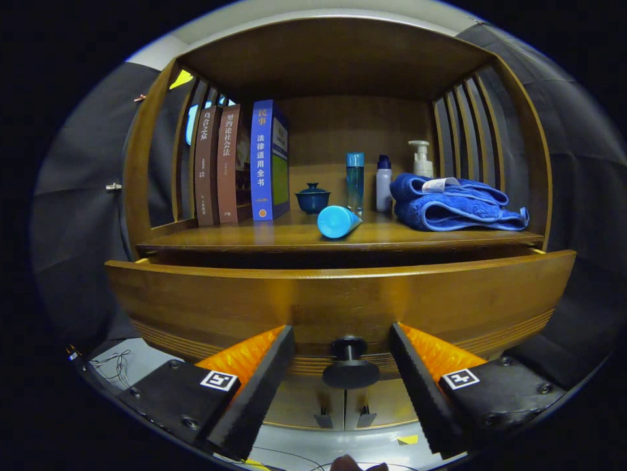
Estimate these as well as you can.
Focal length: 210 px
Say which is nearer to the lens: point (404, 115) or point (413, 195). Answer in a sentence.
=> That's point (413, 195).
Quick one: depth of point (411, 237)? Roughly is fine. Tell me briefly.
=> Depth: 8 inches.
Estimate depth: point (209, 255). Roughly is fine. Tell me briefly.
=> Maybe 8 inches.
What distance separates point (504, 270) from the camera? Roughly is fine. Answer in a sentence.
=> It's 5 inches away.
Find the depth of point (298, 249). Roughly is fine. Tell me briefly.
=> 7 inches, roughly.
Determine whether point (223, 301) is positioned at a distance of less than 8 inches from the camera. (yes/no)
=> yes
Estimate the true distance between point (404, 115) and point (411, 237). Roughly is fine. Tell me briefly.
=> Close to 18 inches.
